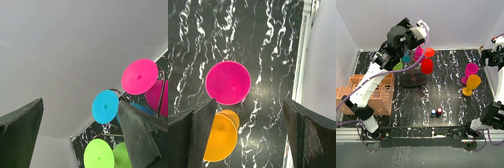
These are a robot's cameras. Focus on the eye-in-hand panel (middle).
- I want to know how far the spot at pixel x=295, y=72 is from the camera. Tell me briefly.
- 434 millimeters, roughly.
- How much is the distance from the spot at pixel x=199, y=86 to the spot at pixel x=211, y=84? Tell me briefly.
- approx 170 millimeters
- Which of the spot at pixel x=253, y=13 and the spot at pixel x=211, y=84 is at the front, depth-wise? Answer in a sentence.
- The spot at pixel x=211, y=84 is nearer the lens.
- Work out how far the spot at pixel x=232, y=158 is from the spot at pixel x=253, y=13. Tell me briefly.
- Estimated: 455 millimeters.
- Work out how far the spot at pixel x=199, y=86 is from the camera's viewpoint. Answer in a sentence.
- The depth is 419 millimeters.
- Determine whether the spot at pixel x=232, y=158 is positioned farther from the camera than the spot at pixel x=215, y=131.
- Yes.
- Checking: how far is the spot at pixel x=204, y=5 from my camera right now? Answer in a sentence.
- The depth is 451 millimeters.
- Q: distance between the spot at pixel x=215, y=131 and the spot at pixel x=204, y=5? Answer in a sentence.
- They're about 394 millimeters apart.
